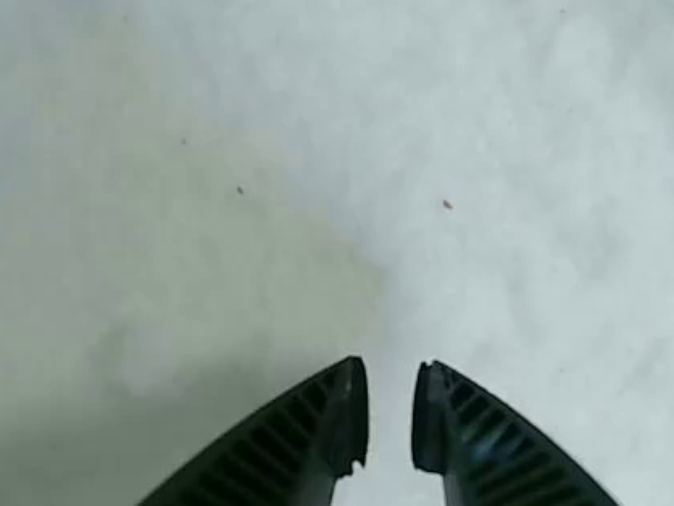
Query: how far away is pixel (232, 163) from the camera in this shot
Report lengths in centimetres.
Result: 16.6
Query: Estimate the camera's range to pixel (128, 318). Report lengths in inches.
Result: 6.2
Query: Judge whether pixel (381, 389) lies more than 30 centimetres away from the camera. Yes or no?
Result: no
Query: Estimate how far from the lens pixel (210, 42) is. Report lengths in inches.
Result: 6.6
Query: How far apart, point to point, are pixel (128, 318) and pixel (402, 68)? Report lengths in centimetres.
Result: 8.5
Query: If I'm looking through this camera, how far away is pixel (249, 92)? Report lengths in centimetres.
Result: 16.8
